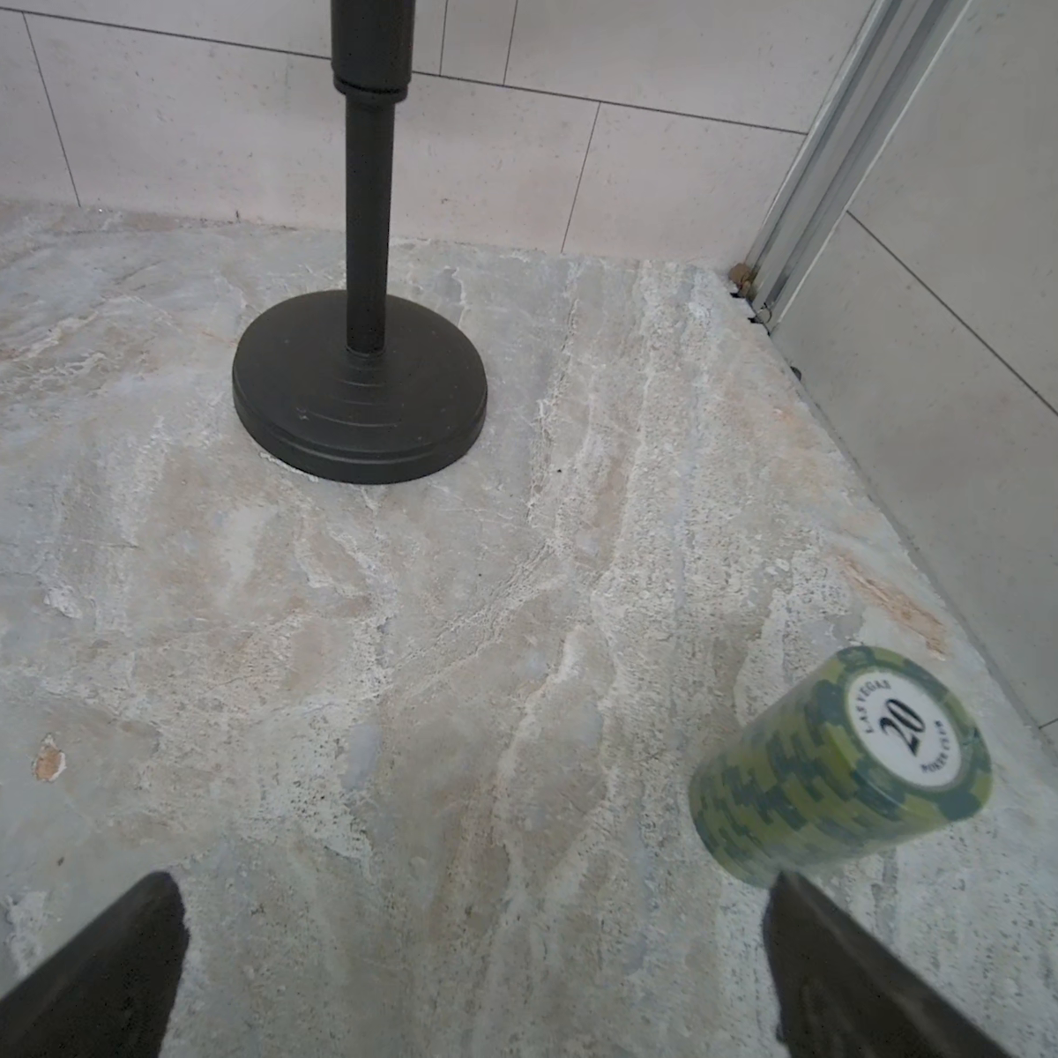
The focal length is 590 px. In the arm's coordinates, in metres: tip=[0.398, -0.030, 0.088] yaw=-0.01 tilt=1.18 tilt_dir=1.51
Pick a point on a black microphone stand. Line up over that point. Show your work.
Black microphone stand: at (362, 385)
Going straight down, the gripper lands at: (422, 980)
Gap right in the image ≈ -0.040 m
Gap up in the image ≈ 0.194 m
Image right, in the arm's axes = (cos(yaw), sin(yaw)) = (cos(-0.01), sin(-0.01)) = (1.000, -0.010)
Image up, in the arm's axes = (-sin(yaw), cos(yaw)) = (0.010, 1.000)
Move = gap right * image right + gap up * image up = -0.040 * (1.000, -0.010) + 0.194 * (0.010, 1.000) = (-0.038, 0.194) m
Goal = tip + move = (0.398, -0.030) + (-0.038, 0.194) = (0.360, 0.164) m
Length of the move = sqrt((-0.038)^2 + 0.194^2) = 0.198 m
Lined up before moving (within 0.02 m)? 0.198 >= 0.02, so no
